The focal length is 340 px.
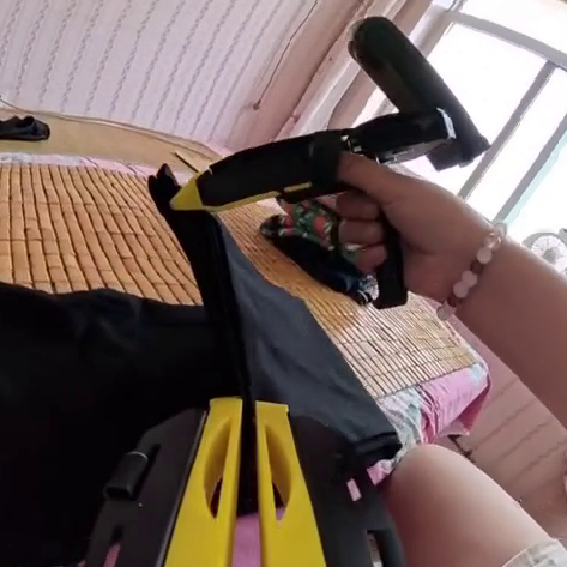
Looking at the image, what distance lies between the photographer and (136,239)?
606mm

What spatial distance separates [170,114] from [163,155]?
2.375 feet

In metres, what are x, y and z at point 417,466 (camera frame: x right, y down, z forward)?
(0.210, 0.260, 0.432)

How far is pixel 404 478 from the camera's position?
42.3cm

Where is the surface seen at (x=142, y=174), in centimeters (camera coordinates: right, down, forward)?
(-42.0, -36.0, 99.8)

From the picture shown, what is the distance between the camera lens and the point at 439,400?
2.179 feet

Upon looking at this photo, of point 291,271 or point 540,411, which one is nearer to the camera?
point 291,271

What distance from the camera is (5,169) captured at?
2.117 ft

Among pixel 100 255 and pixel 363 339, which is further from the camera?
pixel 363 339

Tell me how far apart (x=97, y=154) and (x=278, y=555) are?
1.26 m

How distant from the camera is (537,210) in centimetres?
169.4

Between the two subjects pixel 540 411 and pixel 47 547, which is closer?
pixel 47 547

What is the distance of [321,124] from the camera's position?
89.55 inches

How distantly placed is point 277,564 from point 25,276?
474mm

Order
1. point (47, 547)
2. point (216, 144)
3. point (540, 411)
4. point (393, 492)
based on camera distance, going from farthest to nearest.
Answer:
1. point (216, 144)
2. point (540, 411)
3. point (393, 492)
4. point (47, 547)

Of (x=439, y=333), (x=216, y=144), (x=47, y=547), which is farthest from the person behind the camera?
(x=216, y=144)

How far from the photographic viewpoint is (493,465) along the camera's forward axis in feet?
5.14

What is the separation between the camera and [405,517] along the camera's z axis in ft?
1.20

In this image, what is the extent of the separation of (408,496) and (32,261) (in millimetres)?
634

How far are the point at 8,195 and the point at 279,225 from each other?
0.67 meters

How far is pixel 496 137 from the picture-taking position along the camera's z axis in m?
1.81

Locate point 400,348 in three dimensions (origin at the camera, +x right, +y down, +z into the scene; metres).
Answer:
(0.282, 0.142, 0.775)

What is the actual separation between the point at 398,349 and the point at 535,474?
5.159 feet
